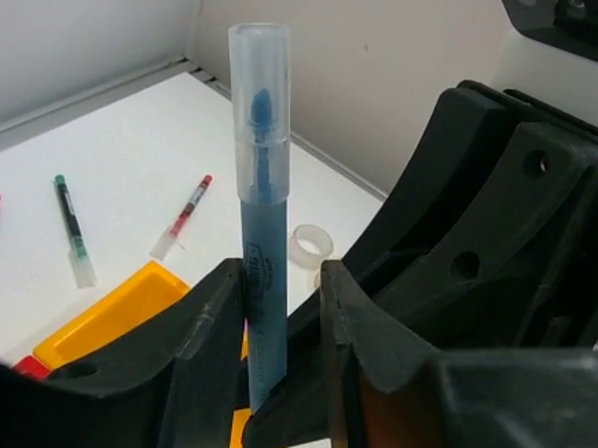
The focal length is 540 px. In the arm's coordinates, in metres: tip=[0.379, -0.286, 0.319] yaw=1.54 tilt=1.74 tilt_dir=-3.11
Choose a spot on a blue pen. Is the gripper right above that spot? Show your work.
Blue pen: pixel (260, 46)
Going straight down, the gripper lands: below the image
Error right in the image: about -0.024 m
Error up in the image: about -0.003 m
Image right, in the arm's axes = (cos(yaw), sin(yaw)) = (cos(1.54), sin(1.54)) = (0.031, 1.000)
Image up, in the arm's axes = (-sin(yaw), cos(yaw)) = (-1.000, 0.031)
Move = error right * image right + error up * image up = -0.024 * (0.031, 1.000) + (-0.003) * (-1.000, 0.031) = (0.002, -0.024) m
Goal = tip + move = (0.379, -0.286) + (0.002, -0.024) = (0.381, -0.310) m
Length of the move = sqrt(0.002^2 + (-0.024)^2) = 0.024 m
Lined up (within 0.02 m)? 0.024 >= 0.02, so no
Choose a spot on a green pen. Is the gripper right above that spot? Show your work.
Green pen: pixel (85, 279)
Going straight down, the gripper lands: below the image
Error right in the image: about -0.099 m
Error up in the image: about 0.230 m
Image right, in the arm's axes = (cos(yaw), sin(yaw)) = (cos(1.54), sin(1.54)) = (0.031, 1.000)
Image up, in the arm's axes = (-sin(yaw), cos(yaw)) = (-1.000, 0.031)
Move = error right * image right + error up * image up = -0.099 * (0.031, 1.000) + 0.230 * (-1.000, 0.031) = (-0.233, -0.092) m
Goal = tip + move = (0.379, -0.286) + (-0.233, -0.092) = (0.146, -0.378) m
Length of the move = sqrt((-0.233)^2 + (-0.092)^2) = 0.251 m
Lined up (within 0.02 m)? 0.251 >= 0.02, so no
